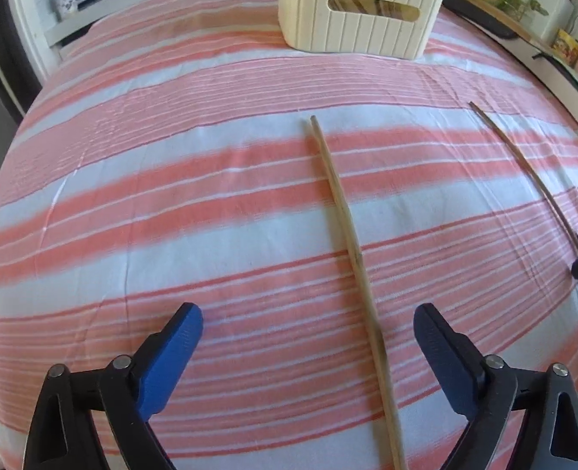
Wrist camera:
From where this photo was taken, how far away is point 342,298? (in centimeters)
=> 12.0 centimeters
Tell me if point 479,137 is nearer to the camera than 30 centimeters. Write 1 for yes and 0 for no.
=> 1
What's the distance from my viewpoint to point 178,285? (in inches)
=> 4.7 inches
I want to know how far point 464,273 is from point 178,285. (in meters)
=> 0.151 meters
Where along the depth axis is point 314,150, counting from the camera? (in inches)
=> 6.2 inches
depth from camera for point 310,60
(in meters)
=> 0.206 meters
